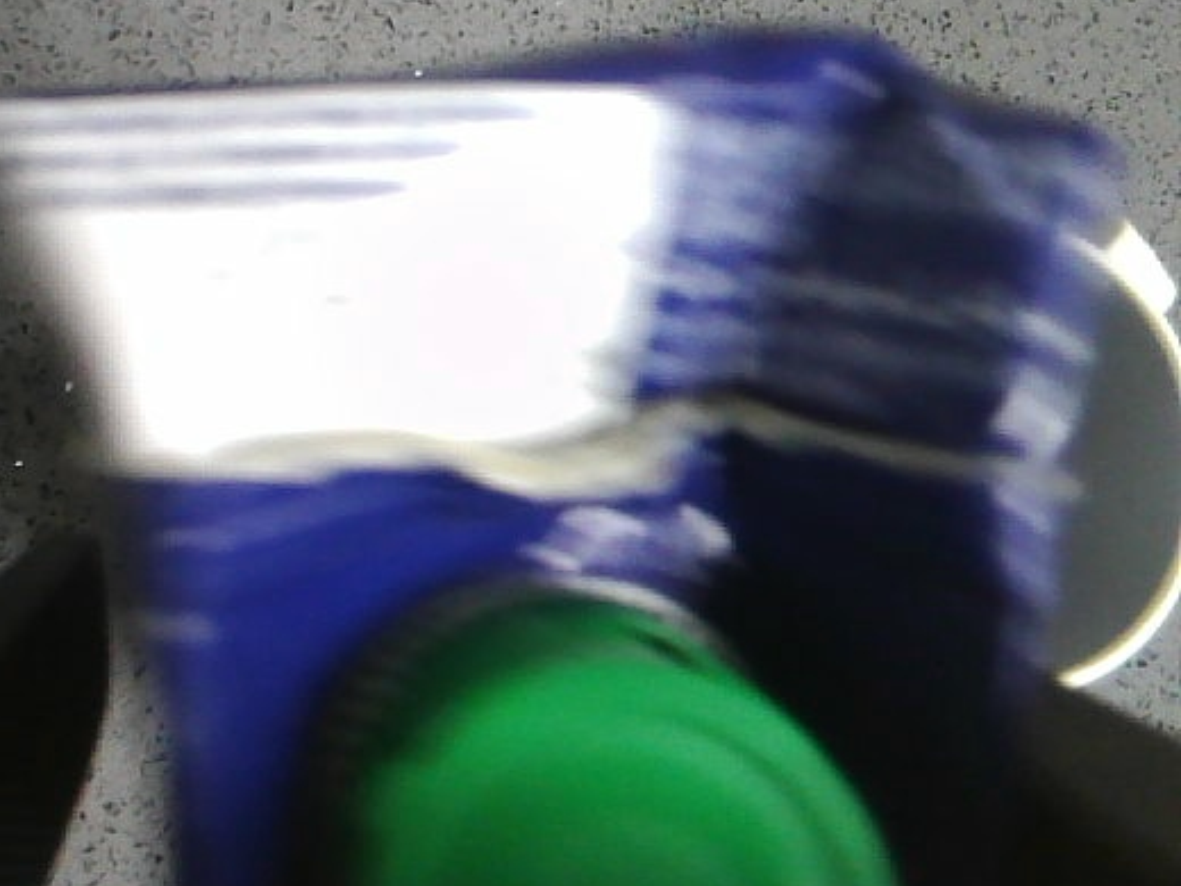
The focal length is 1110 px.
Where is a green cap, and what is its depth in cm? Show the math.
Pixel: (568, 748)
Opposite edges: (373, 746), (816, 746)
Apparent span = 816 - 373 = 443 px
Actual span ≈ 3.1 cm
Distance = focal length · actual span / apparent span = 1110 · 3.1 / 443 = 7.8 cm
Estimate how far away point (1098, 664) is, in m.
0.200
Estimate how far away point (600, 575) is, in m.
0.089
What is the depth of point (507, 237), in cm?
9.5
